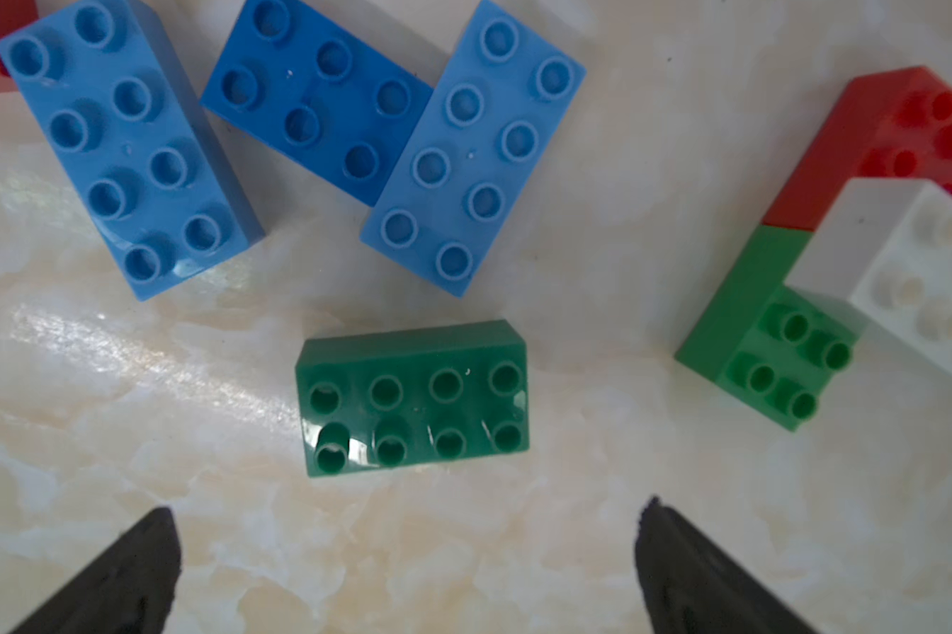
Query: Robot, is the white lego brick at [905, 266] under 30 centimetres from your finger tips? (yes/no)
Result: Yes.
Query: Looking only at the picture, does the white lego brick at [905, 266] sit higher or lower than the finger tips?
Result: Higher.
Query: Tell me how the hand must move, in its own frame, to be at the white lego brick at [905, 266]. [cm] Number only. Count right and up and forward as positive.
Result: (12.1, 3.7, 4.4)
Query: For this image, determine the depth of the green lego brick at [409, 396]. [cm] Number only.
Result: 13.1
